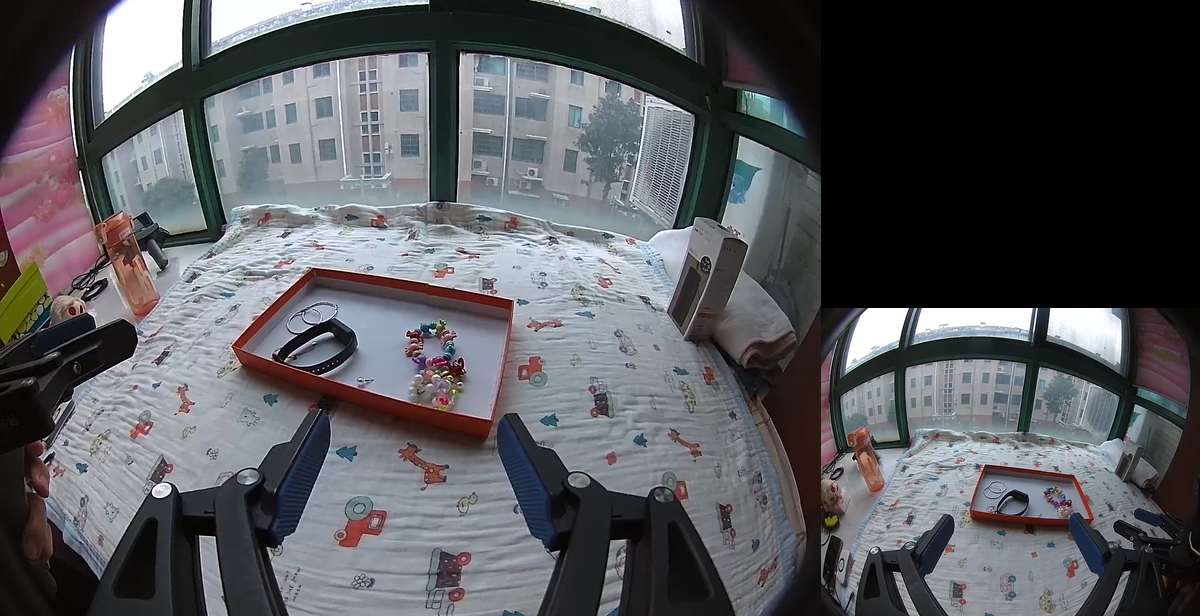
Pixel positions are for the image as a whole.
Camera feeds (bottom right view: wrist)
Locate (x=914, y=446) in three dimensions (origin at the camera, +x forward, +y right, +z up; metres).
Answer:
(0.509, -0.405, 0.109)

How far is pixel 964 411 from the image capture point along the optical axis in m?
0.606

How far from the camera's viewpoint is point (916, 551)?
0.199ft

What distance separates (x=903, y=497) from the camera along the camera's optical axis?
324mm

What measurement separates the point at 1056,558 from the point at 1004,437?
543 millimetres

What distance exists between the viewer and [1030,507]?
36.8 cm

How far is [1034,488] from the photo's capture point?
1.418 ft

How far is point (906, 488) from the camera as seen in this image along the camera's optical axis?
1.151 feet

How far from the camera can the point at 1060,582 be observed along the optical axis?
8.07 inches

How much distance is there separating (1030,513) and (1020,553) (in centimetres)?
11.5

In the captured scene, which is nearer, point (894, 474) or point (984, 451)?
point (894, 474)

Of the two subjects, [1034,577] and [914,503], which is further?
[914,503]

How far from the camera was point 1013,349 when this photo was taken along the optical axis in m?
0.434

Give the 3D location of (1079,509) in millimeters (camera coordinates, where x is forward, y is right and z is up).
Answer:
(373, 196, -104)

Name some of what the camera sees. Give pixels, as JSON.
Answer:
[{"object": "black fitness band", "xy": [1014, 503]}]

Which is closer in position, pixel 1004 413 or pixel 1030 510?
pixel 1030 510

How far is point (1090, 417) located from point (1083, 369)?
0.293m

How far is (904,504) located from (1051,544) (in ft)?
1.251
